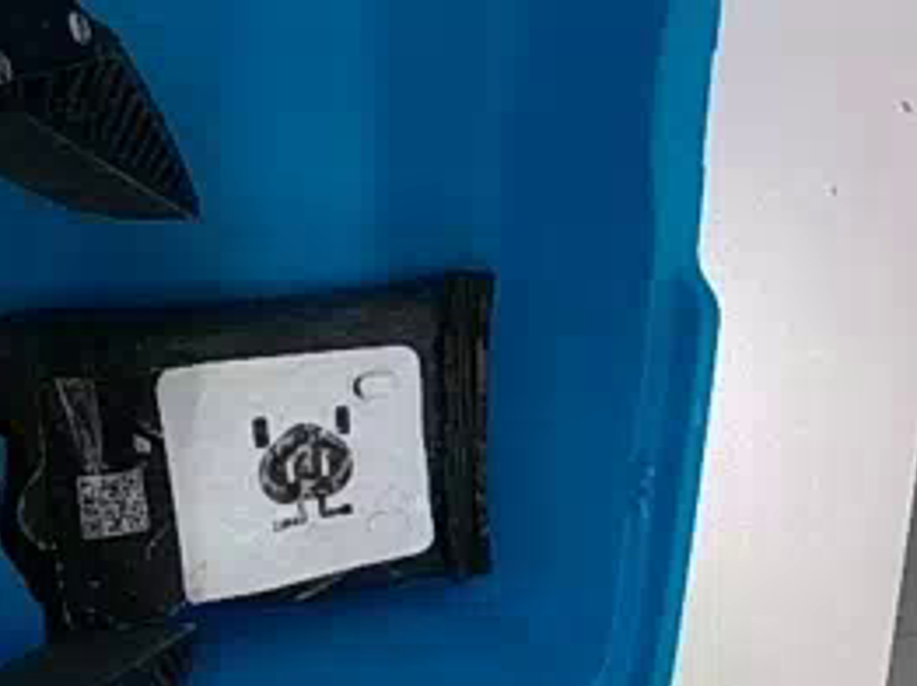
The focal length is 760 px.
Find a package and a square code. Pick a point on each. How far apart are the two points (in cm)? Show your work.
Package: pixel (138, 439), depth ≈ 16.7 cm
Square code: pixel (113, 505), depth ≈ 16.4 cm
Difference across the image ≈ 1.5 cm
Depth difference = 16.7 − 16.4 = 0.3 cm
Total distance = √(difference across the image² + depth difference²) = √(1.5² + 0.3²) = 1.5 cm
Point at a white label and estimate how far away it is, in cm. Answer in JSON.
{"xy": [302, 474], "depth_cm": 18.5}
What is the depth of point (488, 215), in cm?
22.0
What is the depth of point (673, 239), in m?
0.175
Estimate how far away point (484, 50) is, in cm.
21.5
